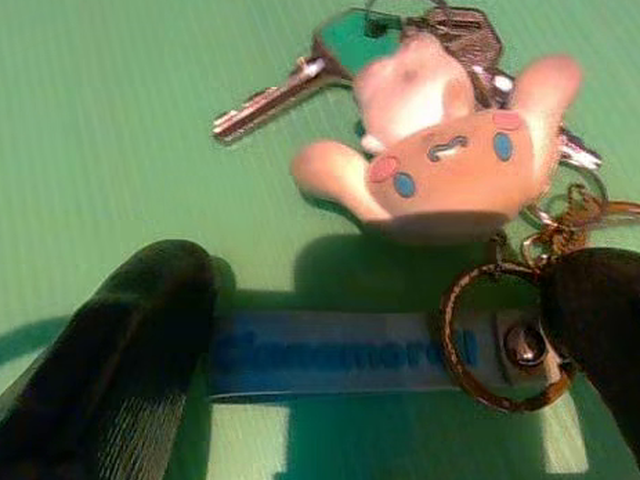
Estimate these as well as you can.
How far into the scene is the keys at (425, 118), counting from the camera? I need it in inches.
4.0 in
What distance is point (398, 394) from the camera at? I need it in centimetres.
10.2 cm
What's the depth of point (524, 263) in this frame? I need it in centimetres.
10.6 cm
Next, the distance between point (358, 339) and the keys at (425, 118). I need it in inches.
1.7 in
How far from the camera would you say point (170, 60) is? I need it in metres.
0.132 m
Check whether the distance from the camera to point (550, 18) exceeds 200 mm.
no
